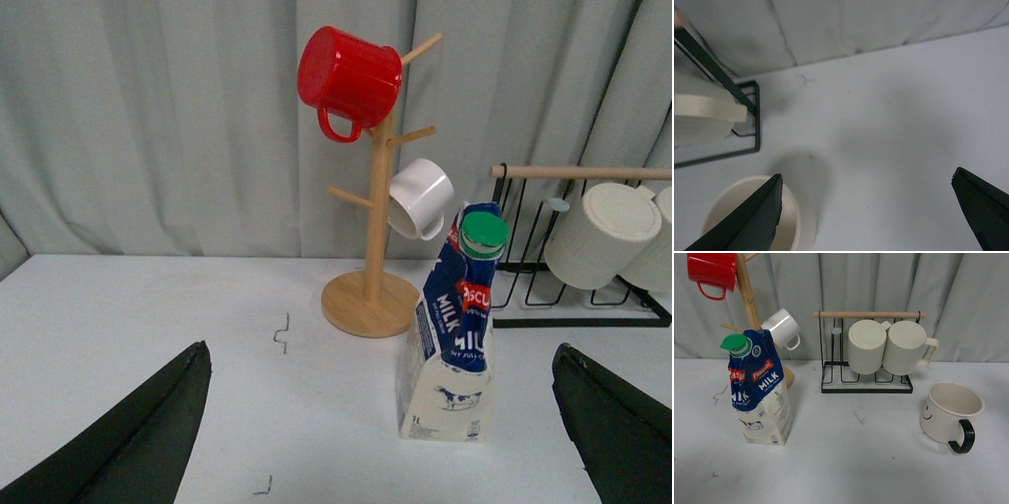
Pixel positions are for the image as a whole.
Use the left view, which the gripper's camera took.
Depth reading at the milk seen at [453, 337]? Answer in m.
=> 0.295 m
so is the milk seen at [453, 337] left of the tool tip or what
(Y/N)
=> N
